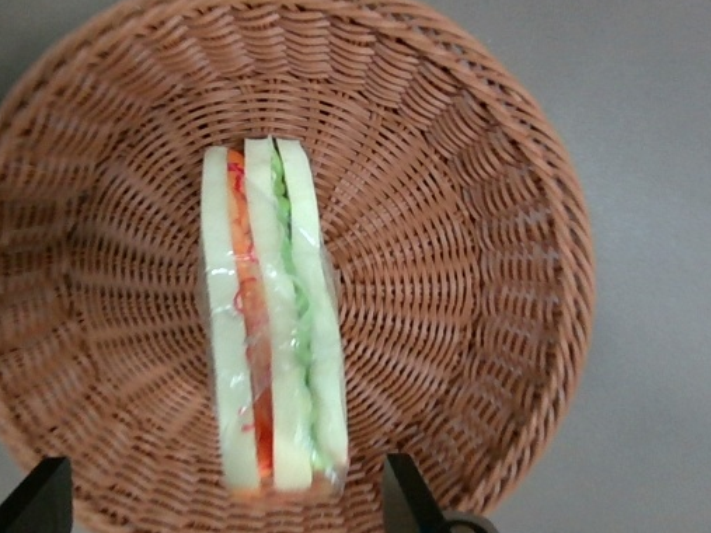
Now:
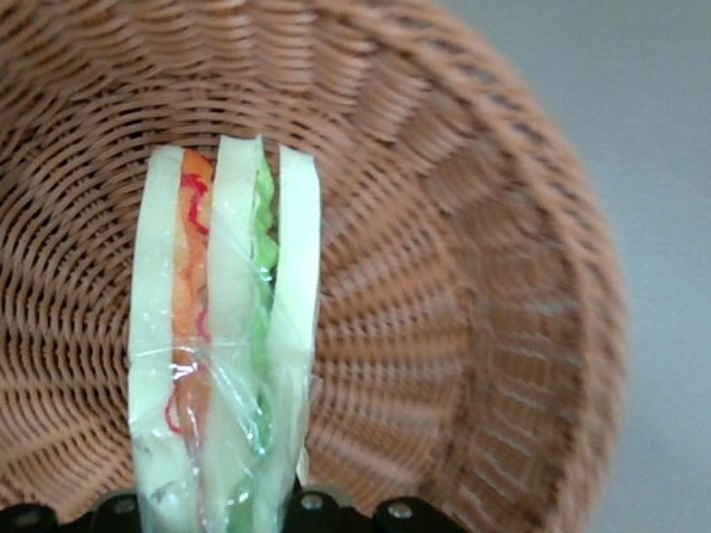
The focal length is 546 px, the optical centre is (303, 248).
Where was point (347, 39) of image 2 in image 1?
[355, 34]
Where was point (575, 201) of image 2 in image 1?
[539, 132]
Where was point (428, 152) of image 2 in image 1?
[426, 111]
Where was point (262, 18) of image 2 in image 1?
[292, 27]
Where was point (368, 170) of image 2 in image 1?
[382, 132]
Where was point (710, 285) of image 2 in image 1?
[667, 193]
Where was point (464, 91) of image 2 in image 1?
[448, 61]
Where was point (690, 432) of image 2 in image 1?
[666, 315]
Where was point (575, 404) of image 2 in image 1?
[559, 287]
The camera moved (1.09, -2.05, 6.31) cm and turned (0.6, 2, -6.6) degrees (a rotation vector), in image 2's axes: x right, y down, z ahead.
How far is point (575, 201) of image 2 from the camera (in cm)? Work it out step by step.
Same point in image 1: (539, 132)
Lens distortion: small
With the camera's turn undone = (539, 132) rotated by (-0.6, -2, 6.6) degrees = (527, 166)
Shift in x = 527 - 575 = -48 px
Pixels from centre = 527 - 303 = 224 px
Depth = (focal length * move right - pixels from centre * move ahead) / shift = (546 * 1.09 - 224 * 6.31) / (-48) = (595.14 - 1413.44) / (-48) = -818.3 / (-48) = 17.0 cm
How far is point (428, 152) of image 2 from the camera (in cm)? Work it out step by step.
Same point in image 1: (426, 111)
Lens distortion: small
With the camera's turn undone = (426, 111) rotated by (-0.6, -2, 6.6) degrees = (420, 132)
Shift in y = 132 - 152 = -20 px
Pixels from centre = 132 - 248 = -116 px
Depth = (focal length * move down - pixels from centre * move ahead) / shift = (546 * (-2.05) - (-116) * 6.31) / (-20) = (-1119.3 - (-731.96)) / (-20) = -387.34 / (-20) = 19.4 cm
